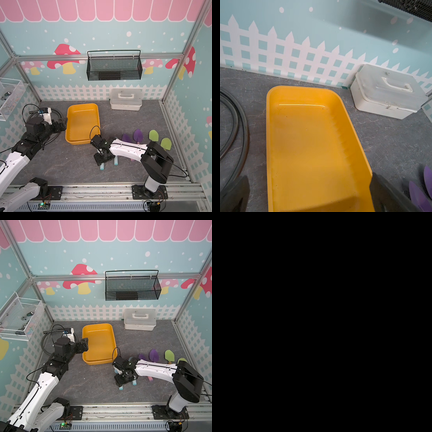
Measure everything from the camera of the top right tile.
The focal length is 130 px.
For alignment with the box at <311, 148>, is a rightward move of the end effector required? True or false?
true
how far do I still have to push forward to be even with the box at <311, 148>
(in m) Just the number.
0.235
